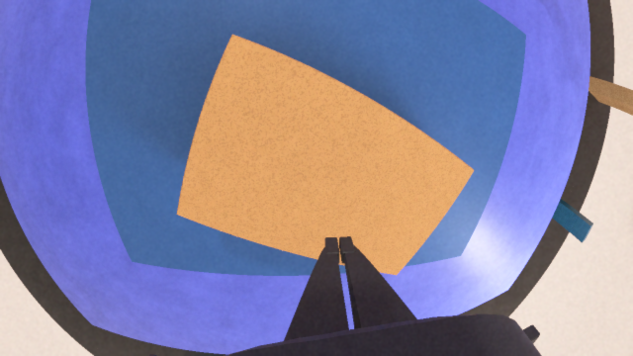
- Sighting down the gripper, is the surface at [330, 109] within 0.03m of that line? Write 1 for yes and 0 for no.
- 0
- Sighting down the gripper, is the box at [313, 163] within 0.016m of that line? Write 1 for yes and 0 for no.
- 0
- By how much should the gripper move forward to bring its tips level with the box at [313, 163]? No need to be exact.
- 0.03m
